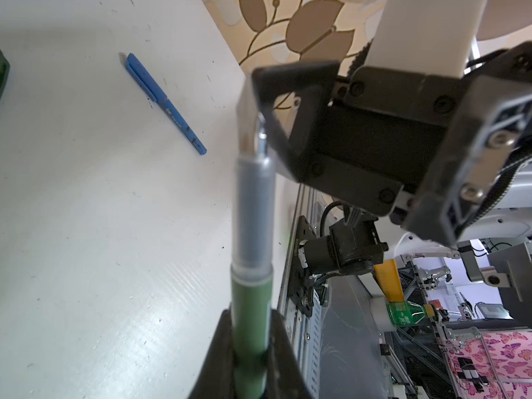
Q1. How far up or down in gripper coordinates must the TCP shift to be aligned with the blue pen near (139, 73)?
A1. 8.1 centimetres up

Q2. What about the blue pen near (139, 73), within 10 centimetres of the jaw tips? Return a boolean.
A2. false

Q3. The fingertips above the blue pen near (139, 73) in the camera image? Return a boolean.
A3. false

